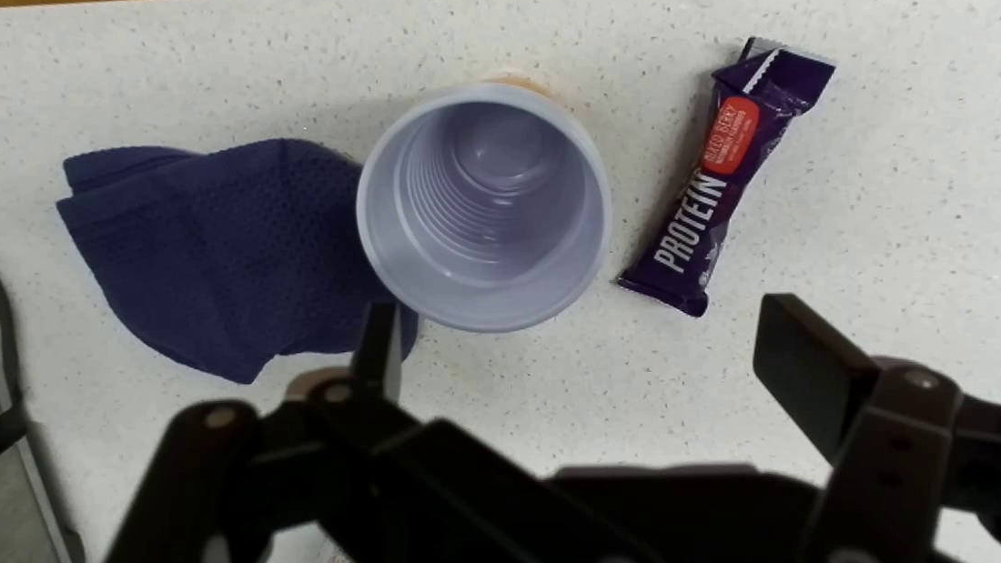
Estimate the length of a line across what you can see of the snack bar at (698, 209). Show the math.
Actual size ≈ 13.9 cm
Endpoints: (651, 297), (786, 48)
Size in pixels = √((786 - 651)² + (297 - 48)²) = 283 px
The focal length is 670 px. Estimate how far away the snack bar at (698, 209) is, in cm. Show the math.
Depth = focal length · actual size / size in pixels = 670 · 13.9 / 283 = 32.9 cm
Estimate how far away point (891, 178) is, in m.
0.342
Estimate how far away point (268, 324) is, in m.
0.358
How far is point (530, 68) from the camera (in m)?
0.348
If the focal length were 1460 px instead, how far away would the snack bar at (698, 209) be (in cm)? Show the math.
Depth = focal length · actual size / size in pixels = 1460 · 13.9 / 283 = 71.7 cm
